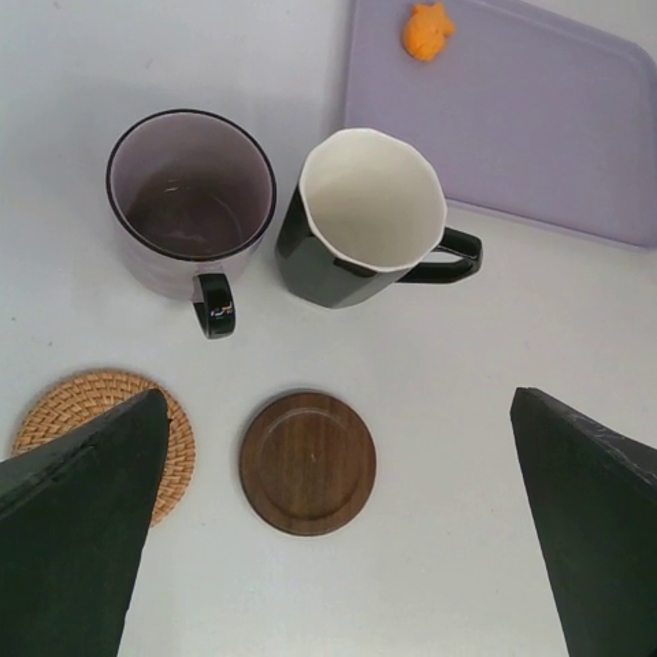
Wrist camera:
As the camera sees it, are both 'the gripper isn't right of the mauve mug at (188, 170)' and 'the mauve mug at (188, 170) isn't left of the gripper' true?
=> No.
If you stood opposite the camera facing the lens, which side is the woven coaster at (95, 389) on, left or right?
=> Right.
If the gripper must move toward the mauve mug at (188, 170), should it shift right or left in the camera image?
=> Left.
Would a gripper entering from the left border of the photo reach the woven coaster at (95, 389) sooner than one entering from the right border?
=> Yes.
